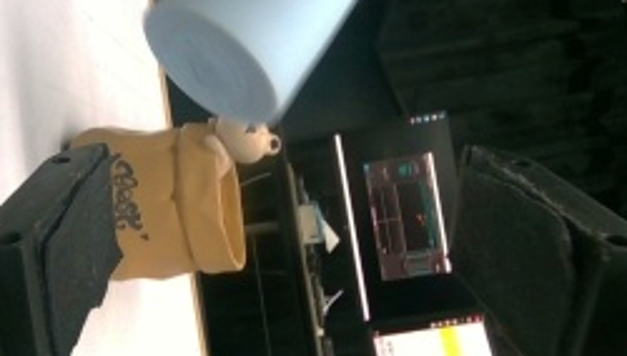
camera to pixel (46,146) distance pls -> Pixel (46,146) has a depth from the camera of 9.5 in.
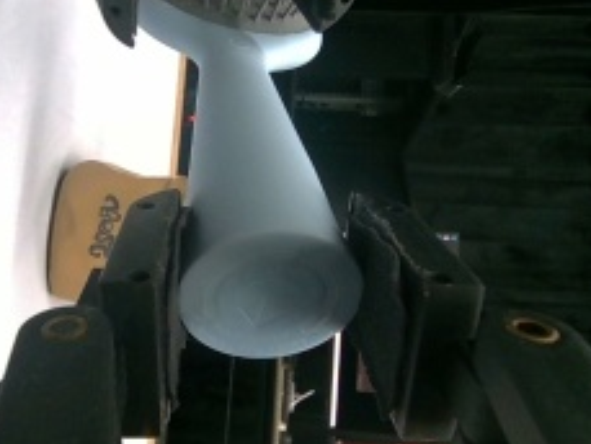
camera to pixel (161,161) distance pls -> Pixel (161,161) has a depth from the camera of 18.8 in.
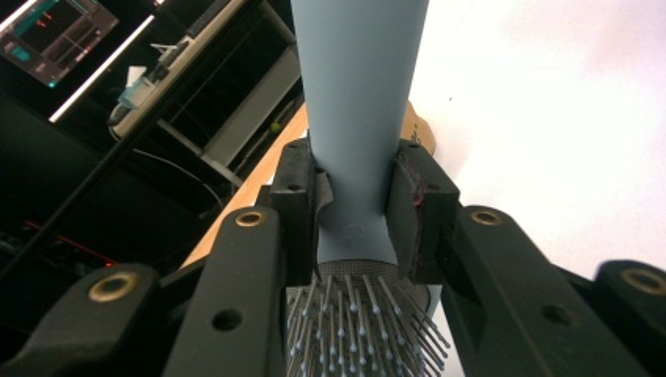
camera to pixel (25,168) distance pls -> Pixel (25,168) has a depth from the camera of 53.7 in.
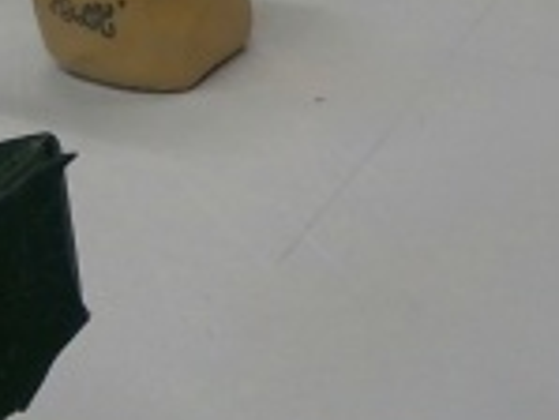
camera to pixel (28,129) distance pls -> Pixel (28,129) has a depth from the camera of 12.4 in.
